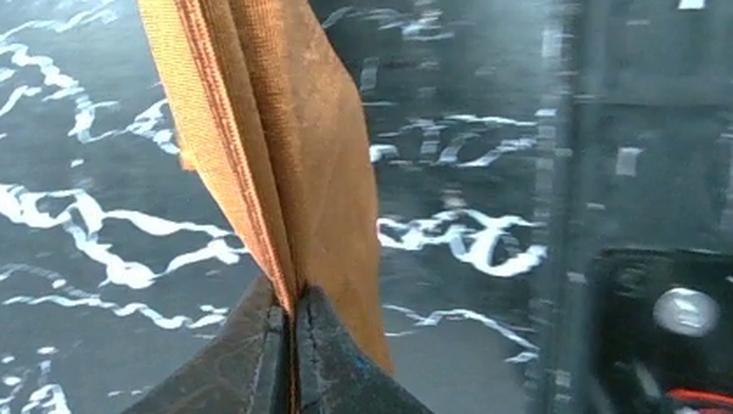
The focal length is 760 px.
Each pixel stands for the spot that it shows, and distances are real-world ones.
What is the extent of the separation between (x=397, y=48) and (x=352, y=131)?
0.18 meters

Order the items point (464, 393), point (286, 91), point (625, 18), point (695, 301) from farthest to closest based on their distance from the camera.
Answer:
1. point (464, 393)
2. point (695, 301)
3. point (625, 18)
4. point (286, 91)

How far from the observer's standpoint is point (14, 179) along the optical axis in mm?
344

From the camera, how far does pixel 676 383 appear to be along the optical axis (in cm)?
33.2

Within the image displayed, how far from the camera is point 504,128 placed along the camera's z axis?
0.32 m

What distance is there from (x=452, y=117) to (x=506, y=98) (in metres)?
0.02

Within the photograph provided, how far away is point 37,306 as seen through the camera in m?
0.36

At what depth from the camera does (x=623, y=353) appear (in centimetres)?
33.2

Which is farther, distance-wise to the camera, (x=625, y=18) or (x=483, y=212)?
(x=483, y=212)

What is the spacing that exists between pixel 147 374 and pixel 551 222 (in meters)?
0.20

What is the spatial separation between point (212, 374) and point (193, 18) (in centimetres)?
4.8

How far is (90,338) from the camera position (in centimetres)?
36.0

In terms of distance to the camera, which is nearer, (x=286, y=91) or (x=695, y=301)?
(x=286, y=91)

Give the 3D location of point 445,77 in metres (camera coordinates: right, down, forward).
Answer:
(0.032, -0.053, 0.314)

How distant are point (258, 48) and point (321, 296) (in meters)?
0.04

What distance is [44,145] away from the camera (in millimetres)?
339

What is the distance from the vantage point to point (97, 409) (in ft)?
1.21

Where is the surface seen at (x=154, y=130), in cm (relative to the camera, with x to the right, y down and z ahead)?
(-9.5, -3.4, 33.1)

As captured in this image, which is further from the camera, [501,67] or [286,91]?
[501,67]

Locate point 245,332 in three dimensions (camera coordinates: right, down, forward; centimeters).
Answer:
(-1.8, 1.9, 11.2)

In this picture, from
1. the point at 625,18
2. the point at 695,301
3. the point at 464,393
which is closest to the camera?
the point at 625,18

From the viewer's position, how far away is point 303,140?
0.12 meters
